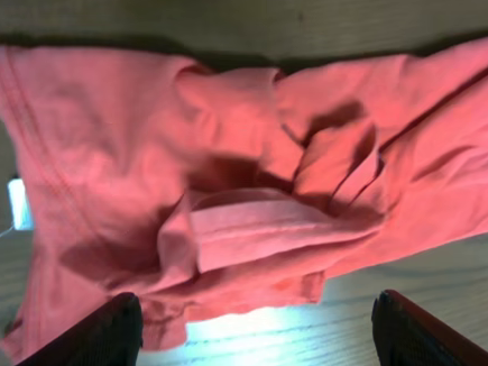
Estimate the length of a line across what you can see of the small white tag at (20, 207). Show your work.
Real size ~ 3.3 cm
Endpoints: (16, 178), (23, 229)
Size in pixels = sqrt((23 - 16)**2 + (229 - 178)**2) = 51 px
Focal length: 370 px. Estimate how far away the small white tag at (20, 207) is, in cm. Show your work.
Depth = focal length * real size / size in pixels = 370 * 3.3 / 51 = 23.9 cm
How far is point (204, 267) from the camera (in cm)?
21.8
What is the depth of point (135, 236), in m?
0.227
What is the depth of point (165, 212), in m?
0.227
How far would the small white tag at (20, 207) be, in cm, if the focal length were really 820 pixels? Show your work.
Depth = focal length * real size / size in pixels = 820 * 3.3 / 51 = 53.1 cm
